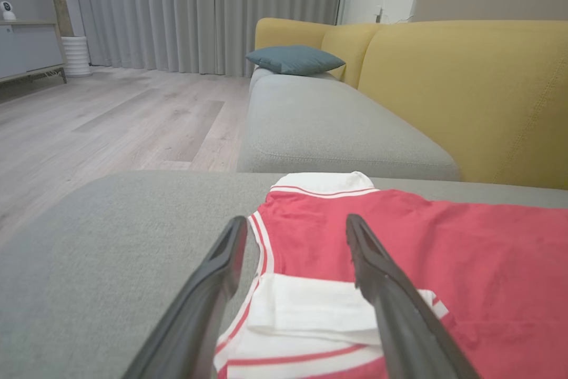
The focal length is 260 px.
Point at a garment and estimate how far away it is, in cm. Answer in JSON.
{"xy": [527, 277], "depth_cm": 25.1}
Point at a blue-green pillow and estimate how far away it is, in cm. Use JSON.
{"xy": [298, 59], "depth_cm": 152.3}
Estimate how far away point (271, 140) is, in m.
0.61
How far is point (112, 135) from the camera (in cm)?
138.8
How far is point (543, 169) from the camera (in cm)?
58.8
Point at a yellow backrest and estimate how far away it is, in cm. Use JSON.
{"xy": [511, 88], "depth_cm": 56.6}
